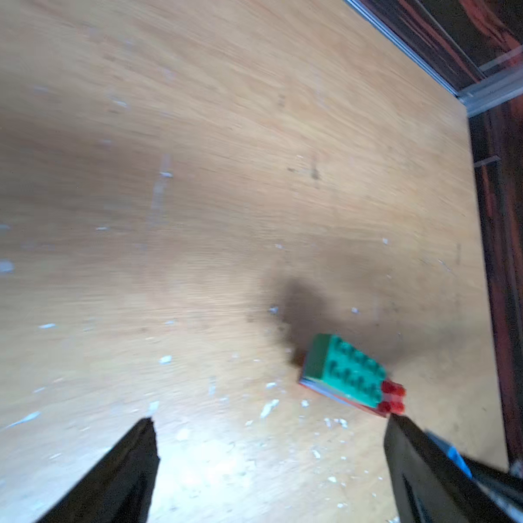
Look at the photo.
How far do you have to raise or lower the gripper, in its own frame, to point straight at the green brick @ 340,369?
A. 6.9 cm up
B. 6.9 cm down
B. 6.9 cm down
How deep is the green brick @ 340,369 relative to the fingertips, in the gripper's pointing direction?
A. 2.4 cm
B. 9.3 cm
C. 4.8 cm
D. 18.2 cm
B. 9.3 cm
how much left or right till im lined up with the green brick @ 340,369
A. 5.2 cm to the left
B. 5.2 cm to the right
B. 5.2 cm to the right
